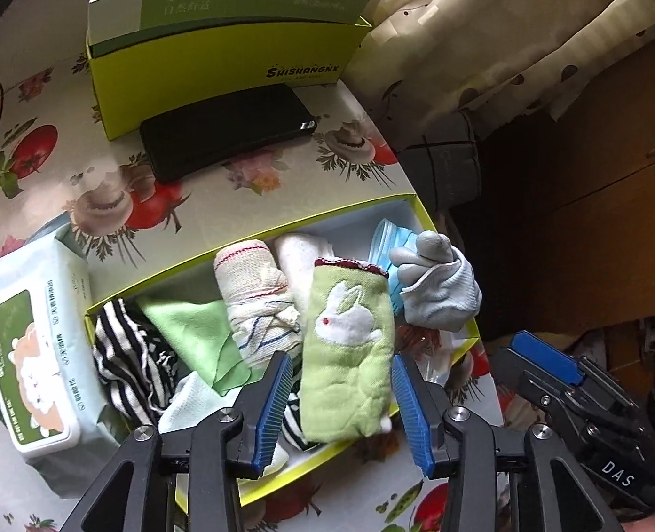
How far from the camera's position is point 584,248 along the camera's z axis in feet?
1.97

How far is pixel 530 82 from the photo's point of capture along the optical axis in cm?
46.1

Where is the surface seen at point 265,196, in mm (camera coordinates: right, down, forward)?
(-52, -59, 238)

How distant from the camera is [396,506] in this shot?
0.647 ft

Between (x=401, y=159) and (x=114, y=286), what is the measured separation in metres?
0.52

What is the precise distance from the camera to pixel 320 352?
0.16 metres

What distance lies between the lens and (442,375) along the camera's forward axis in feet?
0.69

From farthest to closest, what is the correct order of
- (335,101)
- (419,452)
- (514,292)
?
1. (514,292)
2. (335,101)
3. (419,452)

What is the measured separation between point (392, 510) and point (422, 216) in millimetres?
285

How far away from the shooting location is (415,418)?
3.07 inches

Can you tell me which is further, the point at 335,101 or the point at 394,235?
the point at 335,101

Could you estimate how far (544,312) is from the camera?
2.526 feet

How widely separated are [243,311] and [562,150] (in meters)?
0.87

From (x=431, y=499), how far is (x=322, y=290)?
252 mm

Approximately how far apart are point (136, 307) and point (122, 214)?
85 mm

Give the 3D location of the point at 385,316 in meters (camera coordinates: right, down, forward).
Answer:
(0.037, 0.032, 0.179)

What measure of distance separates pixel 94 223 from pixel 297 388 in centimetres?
20.4

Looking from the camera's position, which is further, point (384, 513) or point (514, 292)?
point (514, 292)

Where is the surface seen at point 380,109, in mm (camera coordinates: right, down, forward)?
(76, -238, 386)

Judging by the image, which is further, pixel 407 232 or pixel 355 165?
pixel 355 165

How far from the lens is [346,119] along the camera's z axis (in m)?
0.30

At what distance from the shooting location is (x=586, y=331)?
0.68 m

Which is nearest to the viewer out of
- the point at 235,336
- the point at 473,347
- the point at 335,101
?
the point at 235,336
